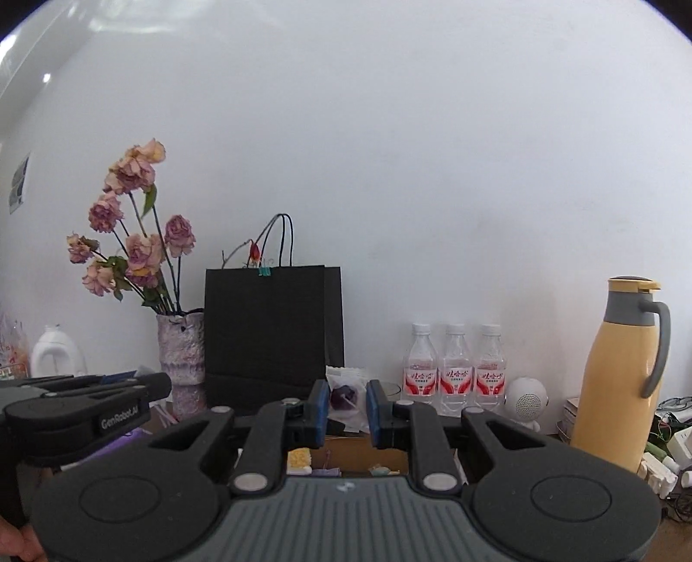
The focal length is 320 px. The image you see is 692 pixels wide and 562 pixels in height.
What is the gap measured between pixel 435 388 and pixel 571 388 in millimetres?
285

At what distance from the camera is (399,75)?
52.3 cm

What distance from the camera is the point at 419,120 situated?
526 millimetres

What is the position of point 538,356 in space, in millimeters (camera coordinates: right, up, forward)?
(352, -82, 513)

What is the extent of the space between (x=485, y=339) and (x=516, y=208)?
0.244 meters

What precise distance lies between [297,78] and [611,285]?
719mm

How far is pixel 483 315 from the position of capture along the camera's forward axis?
1.747 ft

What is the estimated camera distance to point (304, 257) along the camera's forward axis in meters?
0.599

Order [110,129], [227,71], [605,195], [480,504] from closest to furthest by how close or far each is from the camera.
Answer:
[480,504]
[605,195]
[227,71]
[110,129]

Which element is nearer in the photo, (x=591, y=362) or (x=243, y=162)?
(x=591, y=362)

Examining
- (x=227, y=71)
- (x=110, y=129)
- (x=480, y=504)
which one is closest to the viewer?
(x=480, y=504)

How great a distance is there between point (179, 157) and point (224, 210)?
0.225 m

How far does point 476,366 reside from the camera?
50.6cm

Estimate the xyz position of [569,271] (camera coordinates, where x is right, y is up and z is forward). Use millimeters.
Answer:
(411, 74, 488)

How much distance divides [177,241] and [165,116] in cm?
50.0

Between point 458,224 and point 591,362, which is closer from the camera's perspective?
point 591,362

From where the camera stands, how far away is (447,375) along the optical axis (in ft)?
1.658

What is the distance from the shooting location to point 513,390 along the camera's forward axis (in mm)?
482

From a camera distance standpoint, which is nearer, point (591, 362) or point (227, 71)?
point (591, 362)

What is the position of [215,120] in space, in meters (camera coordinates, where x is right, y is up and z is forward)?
(-0.315, 0.456, 0.622)

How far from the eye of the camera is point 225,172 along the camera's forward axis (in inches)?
24.61

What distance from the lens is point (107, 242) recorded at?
717 mm

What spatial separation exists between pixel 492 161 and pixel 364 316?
37.8 centimetres
